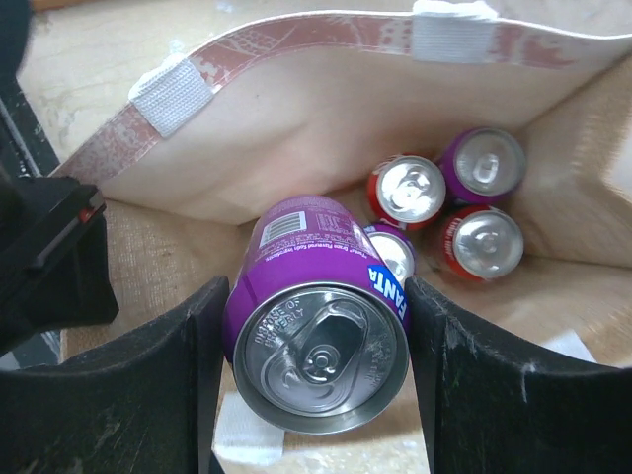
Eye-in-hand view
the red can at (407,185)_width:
62 mm
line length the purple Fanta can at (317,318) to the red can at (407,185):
226 mm
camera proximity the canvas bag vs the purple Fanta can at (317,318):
the purple Fanta can
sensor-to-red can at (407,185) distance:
313 mm
